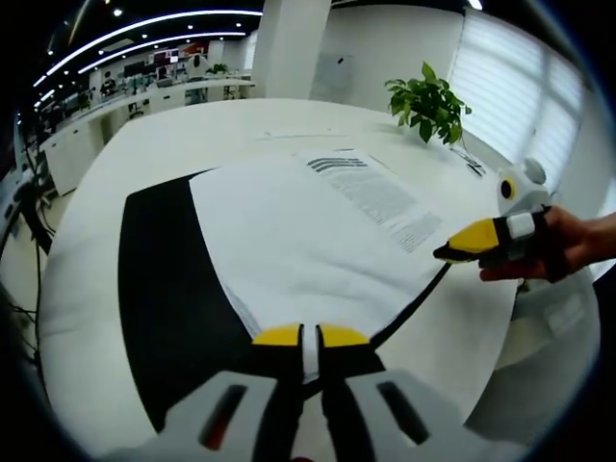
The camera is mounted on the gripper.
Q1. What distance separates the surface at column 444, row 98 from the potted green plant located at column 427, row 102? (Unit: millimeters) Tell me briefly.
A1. Looks like 101 millimetres.

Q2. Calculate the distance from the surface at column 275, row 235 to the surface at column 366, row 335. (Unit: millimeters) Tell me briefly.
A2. My estimate is 132 millimetres.

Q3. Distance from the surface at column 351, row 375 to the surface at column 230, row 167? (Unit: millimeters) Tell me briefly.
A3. It comes to 314 millimetres.

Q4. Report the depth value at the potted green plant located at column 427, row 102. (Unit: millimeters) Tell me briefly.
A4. Depth: 610 millimetres.

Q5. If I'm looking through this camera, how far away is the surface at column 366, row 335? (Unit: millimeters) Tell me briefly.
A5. That's 146 millimetres.

